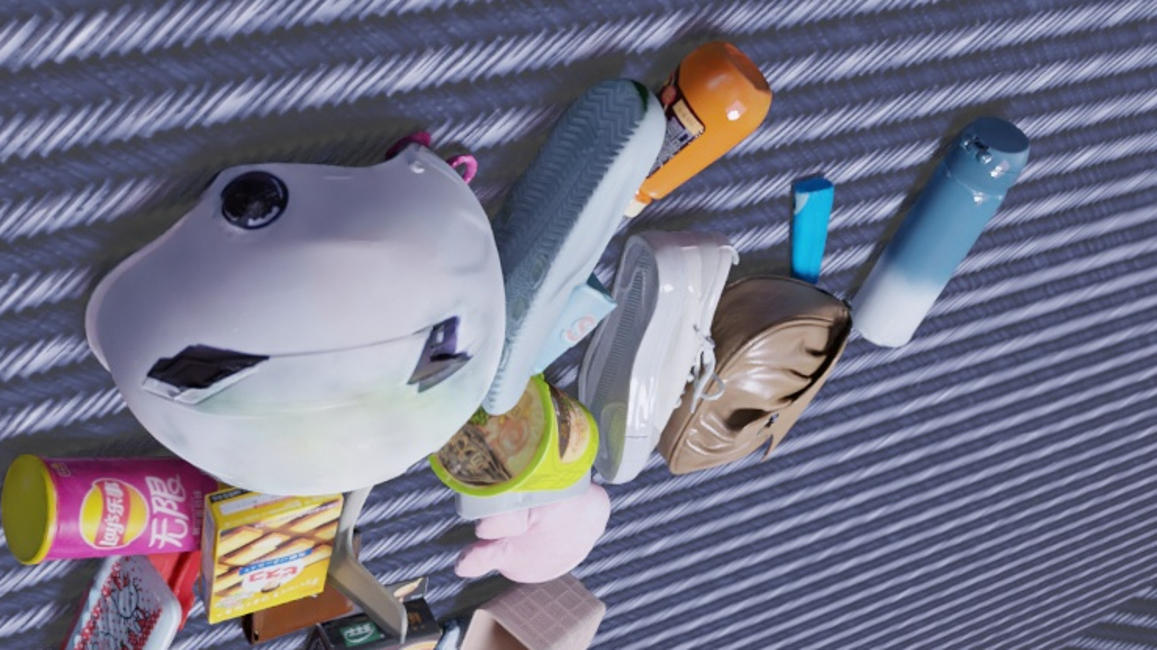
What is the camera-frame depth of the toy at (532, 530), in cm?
130.2
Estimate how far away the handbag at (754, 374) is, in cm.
123.9
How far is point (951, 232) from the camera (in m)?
1.205
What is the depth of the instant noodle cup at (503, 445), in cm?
112.6
